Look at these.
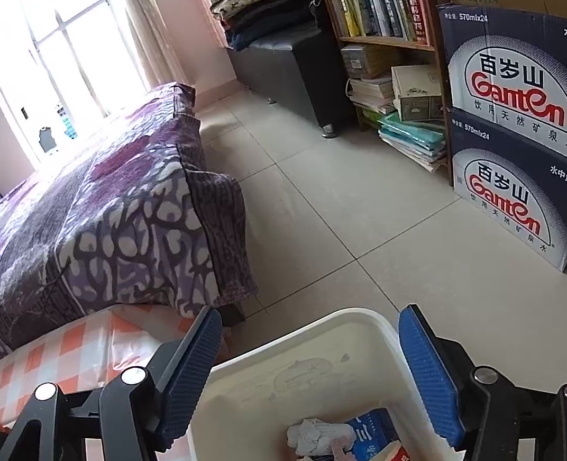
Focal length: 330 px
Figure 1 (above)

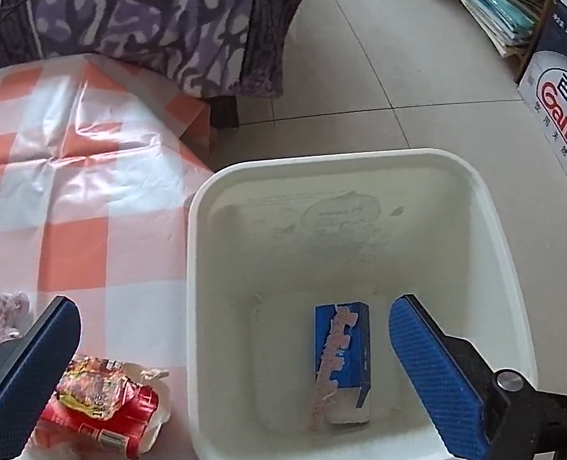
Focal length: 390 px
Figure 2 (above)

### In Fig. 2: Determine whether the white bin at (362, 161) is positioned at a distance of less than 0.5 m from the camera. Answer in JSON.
{"estimate": true}

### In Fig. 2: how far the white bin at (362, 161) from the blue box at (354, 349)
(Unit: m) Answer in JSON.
{"estimate_m": 0.242}

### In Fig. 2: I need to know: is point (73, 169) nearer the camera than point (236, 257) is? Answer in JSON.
{"estimate": true}

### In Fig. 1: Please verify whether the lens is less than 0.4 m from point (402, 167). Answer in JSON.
{"estimate": false}

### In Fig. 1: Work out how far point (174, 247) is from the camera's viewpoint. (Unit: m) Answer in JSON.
{"estimate_m": 0.473}

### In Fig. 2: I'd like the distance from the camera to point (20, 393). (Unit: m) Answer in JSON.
{"estimate_m": 0.066}

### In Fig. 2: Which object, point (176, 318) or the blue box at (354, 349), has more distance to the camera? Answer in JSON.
{"estimate": "blue box at (354, 349)"}

